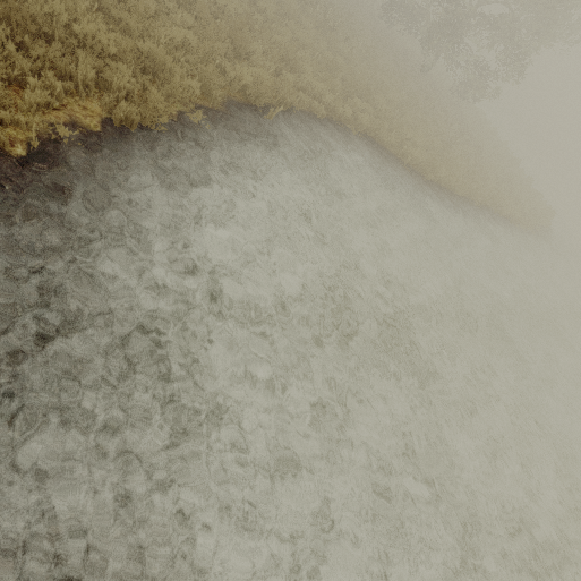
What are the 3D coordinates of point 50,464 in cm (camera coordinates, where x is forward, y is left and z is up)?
(324, 226, -164)

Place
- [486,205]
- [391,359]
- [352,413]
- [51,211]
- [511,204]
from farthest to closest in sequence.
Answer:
[511,204] → [486,205] → [391,359] → [352,413] → [51,211]

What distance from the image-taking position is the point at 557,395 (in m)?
11.3

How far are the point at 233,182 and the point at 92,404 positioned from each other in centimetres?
502

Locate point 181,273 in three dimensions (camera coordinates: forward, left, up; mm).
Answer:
(5345, 1641, 252)

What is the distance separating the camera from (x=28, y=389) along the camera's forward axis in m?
3.43

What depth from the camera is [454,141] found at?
1979 centimetres

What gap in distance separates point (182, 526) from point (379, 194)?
10.3m

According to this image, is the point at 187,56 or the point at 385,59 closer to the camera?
the point at 187,56

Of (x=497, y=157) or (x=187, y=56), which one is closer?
(x=187, y=56)

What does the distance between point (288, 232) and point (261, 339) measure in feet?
9.14

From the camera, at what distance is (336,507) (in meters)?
4.87

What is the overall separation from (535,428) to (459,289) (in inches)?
161

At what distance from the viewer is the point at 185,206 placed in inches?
240

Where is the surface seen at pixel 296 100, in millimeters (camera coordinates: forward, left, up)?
(10493, -133, 5444)

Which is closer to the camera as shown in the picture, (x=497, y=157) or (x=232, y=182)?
(x=232, y=182)

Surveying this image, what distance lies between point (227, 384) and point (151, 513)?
1720 mm

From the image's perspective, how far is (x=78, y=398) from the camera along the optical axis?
3666 mm

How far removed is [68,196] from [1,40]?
2832 millimetres

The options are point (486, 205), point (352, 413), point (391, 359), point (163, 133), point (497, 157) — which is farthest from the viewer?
point (497, 157)

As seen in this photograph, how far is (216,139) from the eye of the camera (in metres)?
7.70

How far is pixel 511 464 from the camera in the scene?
25.9ft

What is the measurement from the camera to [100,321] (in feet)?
13.8
